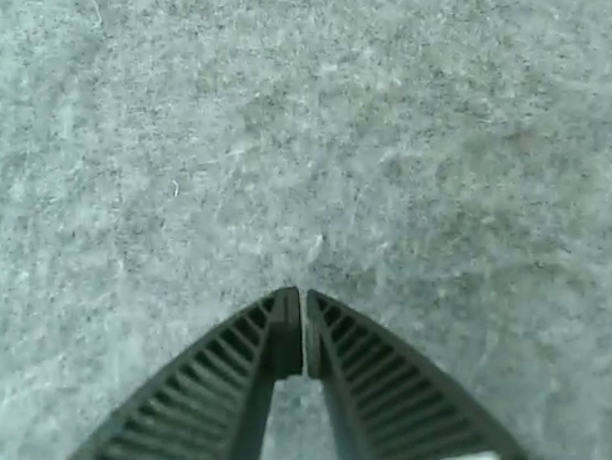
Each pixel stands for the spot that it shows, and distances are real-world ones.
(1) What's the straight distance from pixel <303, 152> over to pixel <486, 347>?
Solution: 8.0 cm
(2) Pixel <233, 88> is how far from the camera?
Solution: 18.6 cm
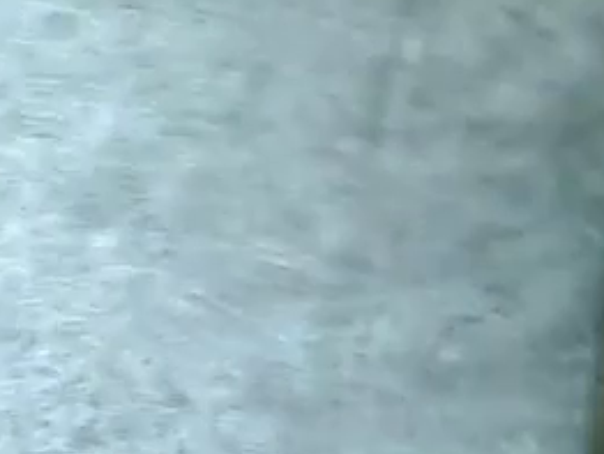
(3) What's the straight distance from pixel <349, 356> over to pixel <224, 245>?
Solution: 4.0 cm
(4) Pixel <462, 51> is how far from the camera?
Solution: 24.5 cm
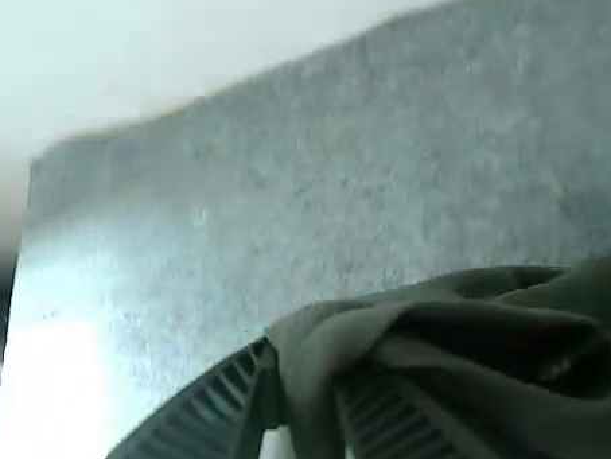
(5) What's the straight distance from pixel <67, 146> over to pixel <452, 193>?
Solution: 37.3 cm
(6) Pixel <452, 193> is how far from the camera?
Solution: 39.7 cm
